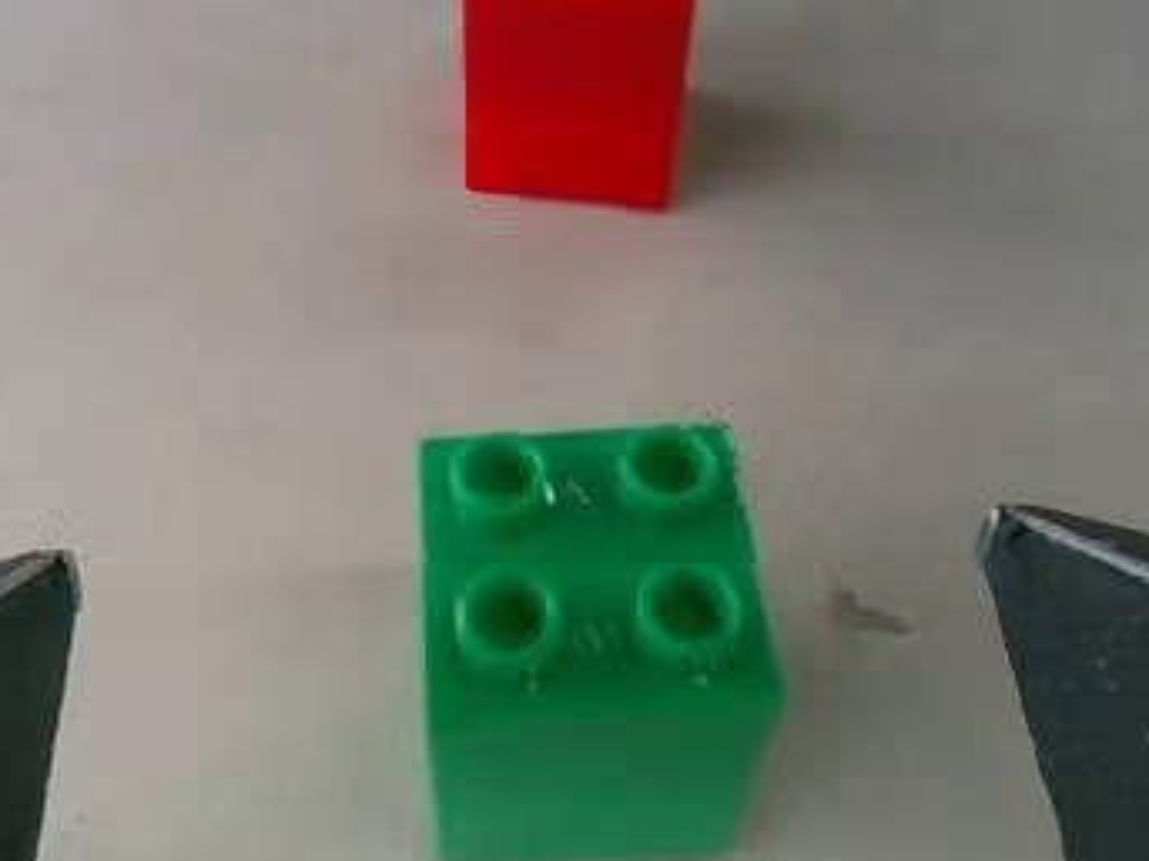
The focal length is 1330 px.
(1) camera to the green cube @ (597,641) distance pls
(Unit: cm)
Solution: about 11.5 cm
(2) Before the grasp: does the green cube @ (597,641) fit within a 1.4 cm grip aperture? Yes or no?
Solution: no
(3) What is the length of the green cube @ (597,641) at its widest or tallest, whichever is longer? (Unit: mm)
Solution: about 43 mm
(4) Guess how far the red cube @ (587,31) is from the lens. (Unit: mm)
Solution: about 171 mm
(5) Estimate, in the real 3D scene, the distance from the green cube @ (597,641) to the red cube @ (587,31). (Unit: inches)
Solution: about 3.6 in
